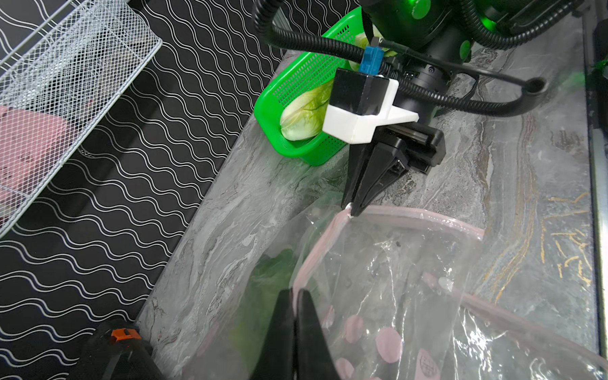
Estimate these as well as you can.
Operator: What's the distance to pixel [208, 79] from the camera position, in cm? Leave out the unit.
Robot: 64.3
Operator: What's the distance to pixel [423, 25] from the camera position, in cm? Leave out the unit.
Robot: 17.8
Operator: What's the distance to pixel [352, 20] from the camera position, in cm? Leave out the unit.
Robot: 53.5
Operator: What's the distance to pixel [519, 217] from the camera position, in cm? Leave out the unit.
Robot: 30.1
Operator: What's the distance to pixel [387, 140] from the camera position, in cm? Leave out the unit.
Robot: 22.2
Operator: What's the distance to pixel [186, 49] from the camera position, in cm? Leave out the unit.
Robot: 58.0
